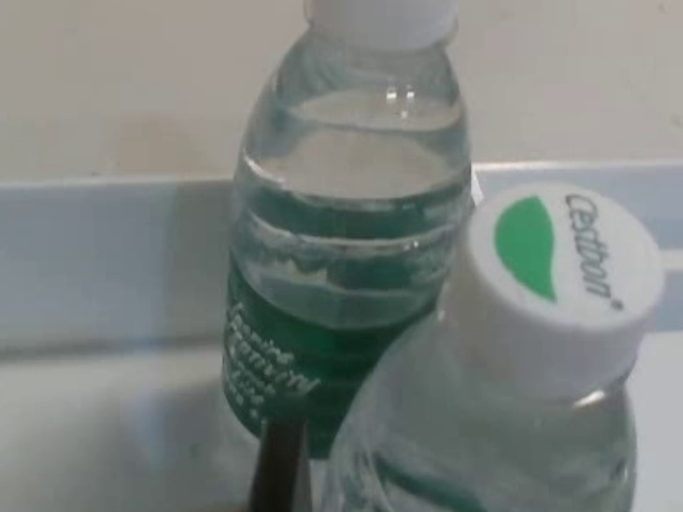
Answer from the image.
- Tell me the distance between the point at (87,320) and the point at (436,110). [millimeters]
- 165 millimeters
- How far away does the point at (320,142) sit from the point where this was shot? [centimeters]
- 24.2 centimeters or so.
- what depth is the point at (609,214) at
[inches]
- 6.8 inches, roughly.
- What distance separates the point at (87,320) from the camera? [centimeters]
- It's about 35.7 centimeters away.
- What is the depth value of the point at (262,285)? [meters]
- Approximately 0.268 meters.
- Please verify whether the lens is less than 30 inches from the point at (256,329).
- yes
